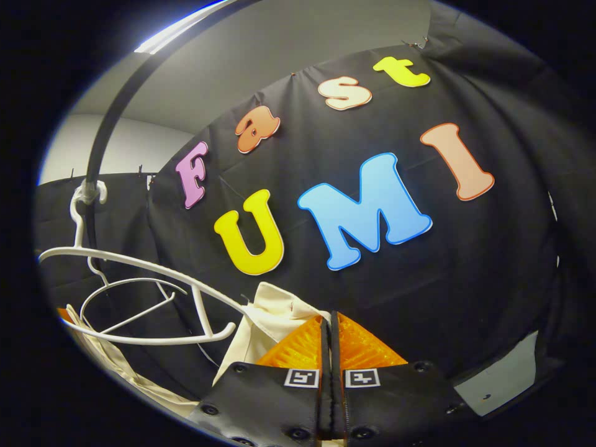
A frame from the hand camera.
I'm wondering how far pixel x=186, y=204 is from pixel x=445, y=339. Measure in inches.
52.1

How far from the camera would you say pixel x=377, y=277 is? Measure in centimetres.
54.4

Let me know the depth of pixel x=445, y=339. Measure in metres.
0.434

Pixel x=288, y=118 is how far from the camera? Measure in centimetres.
70.6

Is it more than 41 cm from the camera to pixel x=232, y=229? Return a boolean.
true

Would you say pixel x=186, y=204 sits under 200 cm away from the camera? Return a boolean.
true

